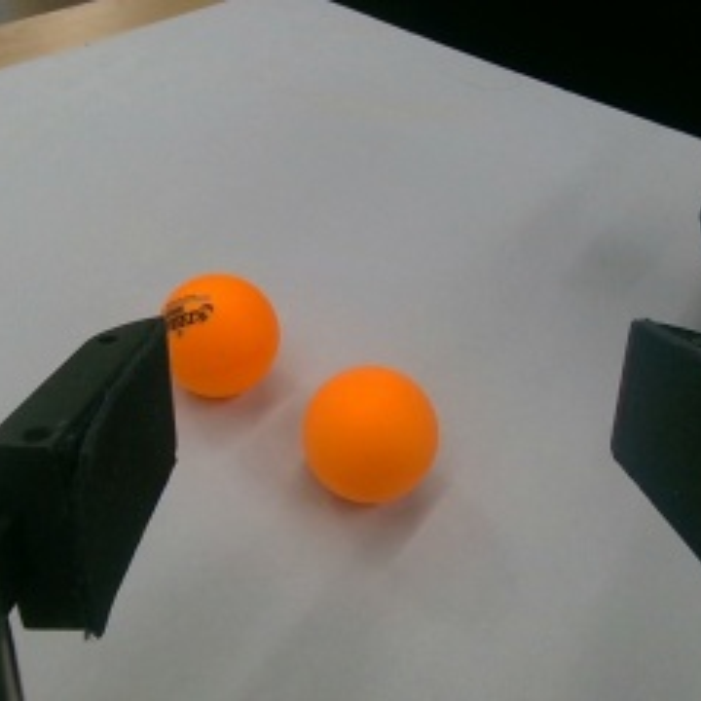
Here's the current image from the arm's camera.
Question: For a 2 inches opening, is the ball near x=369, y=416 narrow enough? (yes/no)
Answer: Yes

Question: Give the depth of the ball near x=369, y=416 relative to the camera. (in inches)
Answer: 6.8 inches

